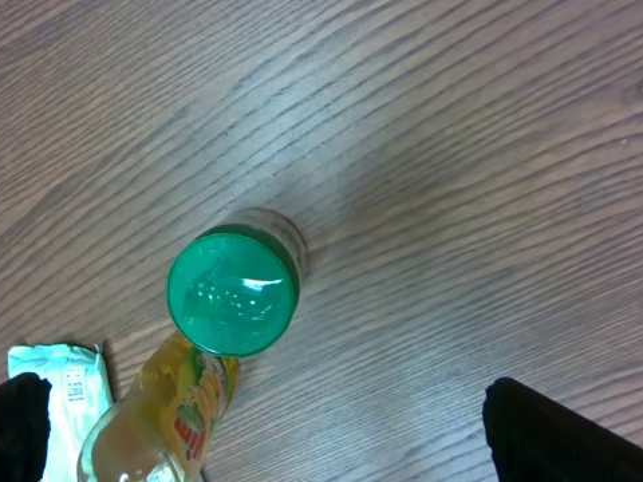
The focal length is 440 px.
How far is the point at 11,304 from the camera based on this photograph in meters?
0.304

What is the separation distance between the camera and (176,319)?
0.699 feet

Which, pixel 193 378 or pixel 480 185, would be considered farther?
pixel 480 185

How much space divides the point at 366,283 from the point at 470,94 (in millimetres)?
132

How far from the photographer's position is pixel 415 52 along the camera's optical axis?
263 millimetres

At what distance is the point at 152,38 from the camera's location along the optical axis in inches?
10.38

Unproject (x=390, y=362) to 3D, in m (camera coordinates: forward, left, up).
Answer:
(0.305, -0.046, -0.083)

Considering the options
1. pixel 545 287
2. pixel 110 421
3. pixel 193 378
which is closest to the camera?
pixel 110 421

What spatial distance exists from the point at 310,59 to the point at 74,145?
0.167 metres

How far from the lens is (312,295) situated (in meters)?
0.296

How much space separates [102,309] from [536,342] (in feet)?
0.985

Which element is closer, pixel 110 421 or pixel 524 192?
pixel 110 421

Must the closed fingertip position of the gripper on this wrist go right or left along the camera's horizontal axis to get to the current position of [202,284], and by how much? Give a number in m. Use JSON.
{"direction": "left", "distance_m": 0.048}

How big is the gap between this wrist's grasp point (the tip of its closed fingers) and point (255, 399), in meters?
0.237

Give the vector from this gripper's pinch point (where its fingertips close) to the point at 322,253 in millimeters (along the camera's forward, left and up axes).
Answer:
(196, -10, 26)

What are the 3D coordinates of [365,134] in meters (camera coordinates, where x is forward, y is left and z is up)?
(0.274, -0.026, 0.066)

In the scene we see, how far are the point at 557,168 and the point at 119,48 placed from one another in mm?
282

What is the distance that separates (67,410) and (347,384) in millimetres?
201

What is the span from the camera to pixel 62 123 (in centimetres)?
27.6

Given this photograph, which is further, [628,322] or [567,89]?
[628,322]

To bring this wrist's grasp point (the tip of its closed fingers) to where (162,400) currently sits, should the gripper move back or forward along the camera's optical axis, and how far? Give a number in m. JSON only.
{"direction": "forward", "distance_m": 0.127}

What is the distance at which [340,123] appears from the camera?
27.3 cm

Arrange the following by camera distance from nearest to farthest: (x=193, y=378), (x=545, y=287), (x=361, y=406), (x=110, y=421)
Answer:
(x=110, y=421) → (x=193, y=378) → (x=545, y=287) → (x=361, y=406)

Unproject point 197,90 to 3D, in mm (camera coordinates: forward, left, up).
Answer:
(270, 79, 96)

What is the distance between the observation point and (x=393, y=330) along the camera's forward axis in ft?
0.983

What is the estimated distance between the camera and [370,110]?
0.888 feet

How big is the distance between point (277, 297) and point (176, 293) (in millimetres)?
51
